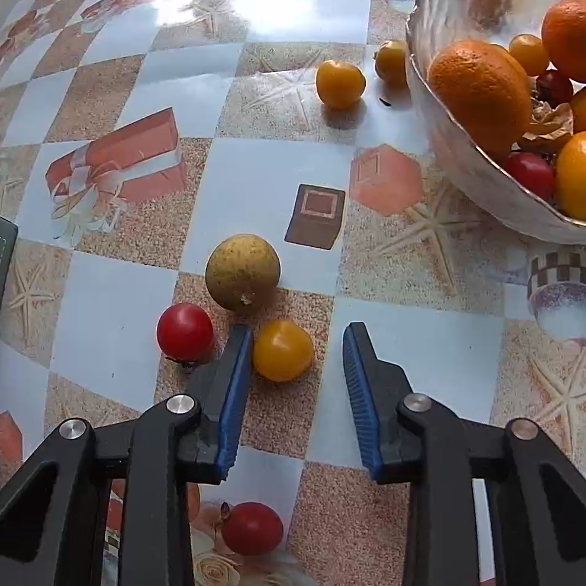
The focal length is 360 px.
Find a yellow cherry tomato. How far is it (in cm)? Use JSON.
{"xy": [283, 351], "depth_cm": 11.5}
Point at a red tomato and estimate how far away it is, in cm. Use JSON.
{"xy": [185, 329], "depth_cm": 12.3}
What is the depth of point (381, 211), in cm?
14.0
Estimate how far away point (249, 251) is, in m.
0.120
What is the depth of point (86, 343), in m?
0.147
